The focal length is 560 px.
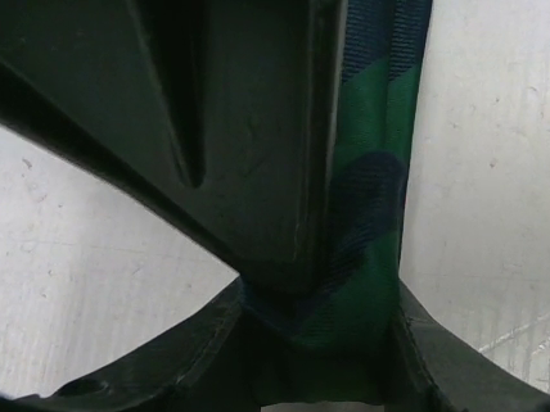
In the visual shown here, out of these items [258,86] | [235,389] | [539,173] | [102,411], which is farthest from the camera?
[539,173]

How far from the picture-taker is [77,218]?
0.562 feet

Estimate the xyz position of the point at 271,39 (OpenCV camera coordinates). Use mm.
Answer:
(0, -22, 73)

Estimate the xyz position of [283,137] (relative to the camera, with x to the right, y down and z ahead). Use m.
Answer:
(0.002, -0.010, 0.085)

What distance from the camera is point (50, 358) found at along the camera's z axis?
16.2cm

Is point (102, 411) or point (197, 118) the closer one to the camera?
point (102, 411)

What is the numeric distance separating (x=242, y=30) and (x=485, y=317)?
0.351ft

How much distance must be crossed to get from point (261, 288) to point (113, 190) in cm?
7.4

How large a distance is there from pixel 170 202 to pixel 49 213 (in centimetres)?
8.8

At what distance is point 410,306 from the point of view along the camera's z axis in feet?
0.365

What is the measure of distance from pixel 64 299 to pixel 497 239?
4.87 inches

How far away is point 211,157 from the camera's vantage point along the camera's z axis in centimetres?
9.0

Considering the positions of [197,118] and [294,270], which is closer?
[197,118]

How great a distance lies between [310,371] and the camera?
0.126 meters

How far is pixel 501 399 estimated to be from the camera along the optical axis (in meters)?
0.065

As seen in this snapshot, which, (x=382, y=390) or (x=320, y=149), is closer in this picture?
(x=320, y=149)

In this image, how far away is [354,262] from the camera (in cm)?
11.6

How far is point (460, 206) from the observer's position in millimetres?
153

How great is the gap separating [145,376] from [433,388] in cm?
4.0

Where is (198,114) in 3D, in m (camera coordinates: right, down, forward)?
(-0.011, -0.013, 0.085)

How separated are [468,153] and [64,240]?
120 millimetres

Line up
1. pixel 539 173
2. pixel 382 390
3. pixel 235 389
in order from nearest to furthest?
pixel 235 389, pixel 382 390, pixel 539 173

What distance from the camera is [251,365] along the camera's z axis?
0.119 meters
